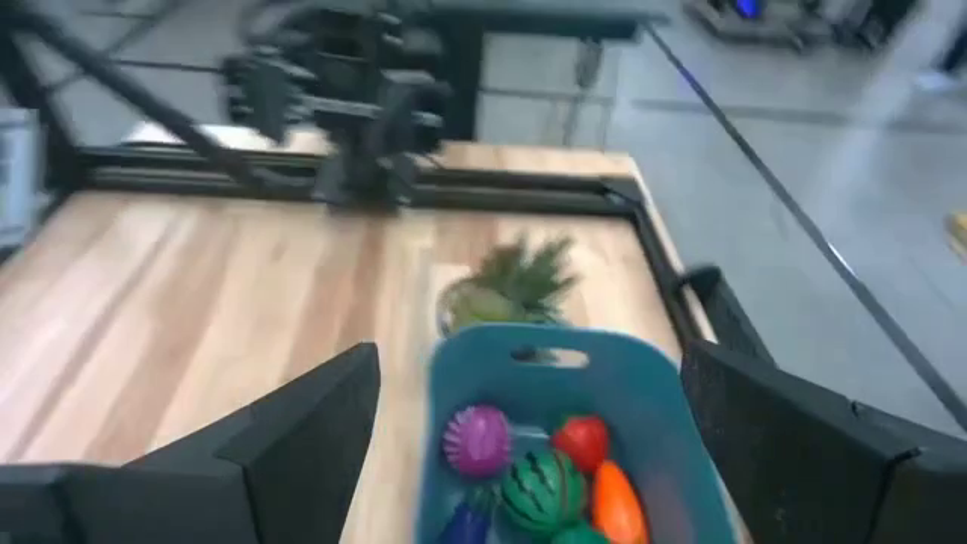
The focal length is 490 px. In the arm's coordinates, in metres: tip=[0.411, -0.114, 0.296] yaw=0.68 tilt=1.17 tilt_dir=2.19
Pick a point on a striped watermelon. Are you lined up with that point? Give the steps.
Striped watermelon: at (540, 487)
Where the gripper would land if it went straight down: below the picture
Gap right in the picture: about 0.062 m
Gap up in the picture: about 0.082 m
Picture right, in the arm's axes = (cos(yaw), sin(yaw)) = (cos(0.68), sin(0.68)) = (0.778, 0.629)
Picture up, in the arm's axes = (-sin(yaw), cos(yaw)) = (-0.629, 0.778)
Move = gap right * picture right + gap up * picture up = 0.062 * (0.778, 0.629) + 0.082 * (-0.629, 0.778) = (-0.003, 0.103) m
Target = tip + move = (0.411, -0.114) + (-0.003, 0.103) = (0.408, -0.011) m
Distance to move = sqrt((-0.003)^2 + 0.103^2) = 0.103 m
Lined up (within 0.02 m)? 0.103 >= 0.02, so no
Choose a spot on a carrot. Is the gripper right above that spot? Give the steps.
Carrot: at (615, 499)
Where the gripper would land if it went straight down: below the picture
Gap right in the picture: about 0.122 m
Gap up in the picture: about 0.083 m
Picture right, in the arm's axes = (cos(yaw), sin(yaw)) = (cos(0.68), sin(0.68)) = (0.778, 0.629)
Picture up, in the arm's axes = (-sin(yaw), cos(yaw)) = (-0.629, 0.778)
Move = gap right * picture right + gap up * picture up = 0.122 * (0.778, 0.629) + 0.083 * (-0.629, 0.778) = (0.043, 0.141) m
Target = tip + move = (0.411, -0.114) + (0.043, 0.141) = (0.454, 0.027) m
Distance to move = sqrt(0.043^2 + 0.141^2) = 0.147 m
Lined up (within 0.02 m)? 0.147 >= 0.02, so no
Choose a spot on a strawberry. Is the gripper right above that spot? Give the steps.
Strawberry: at (582, 443)
Where the gripper would land if it went straight down: below the picture
Gap right in the picture: about 0.102 m
Gap up in the picture: about 0.125 m
Picture right, in the arm's axes = (cos(yaw), sin(yaw)) = (cos(0.68), sin(0.68)) = (0.778, 0.629)
Picture up, in the arm's axes = (-sin(yaw), cos(yaw)) = (-0.629, 0.778)
Move = gap right * picture right + gap up * picture up = 0.102 * (0.778, 0.629) + 0.125 * (-0.629, 0.778) = (0.001, 0.161) m
Target = tip + move = (0.411, -0.114) + (0.001, 0.161) = (0.412, 0.047) m
Distance to move = sqrt(0.001^2 + 0.161^2) = 0.161 m
Lined up (within 0.02 m)? 0.161 >= 0.02, so no
